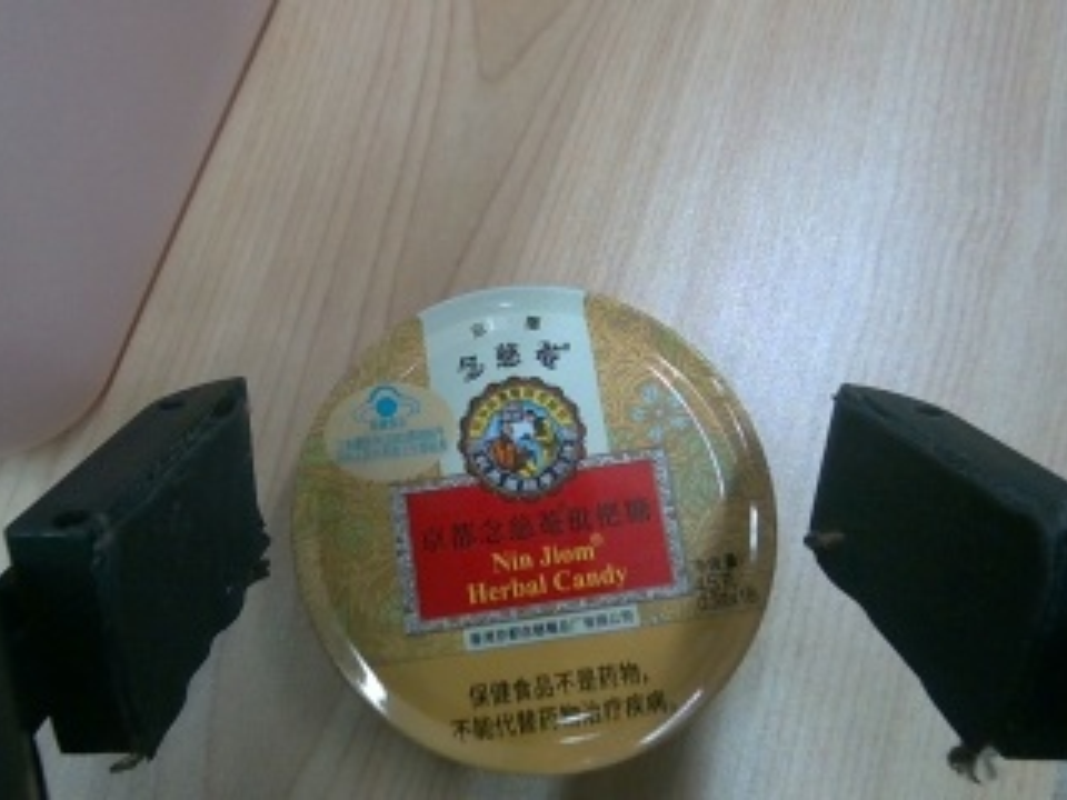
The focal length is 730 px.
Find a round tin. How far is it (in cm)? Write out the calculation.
Position in the image: (535, 495)
Opposite edges: (295, 530), (771, 530)
Apparent size = 771 − 295 = 476 px
Actual size ≈ 6.8 cm
Depth = focal length × actual size / apparent size = 730 × 6.8 / 476 = 10.4 cm
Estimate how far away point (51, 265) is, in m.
0.102
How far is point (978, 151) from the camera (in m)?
0.137
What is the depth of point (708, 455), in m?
0.105
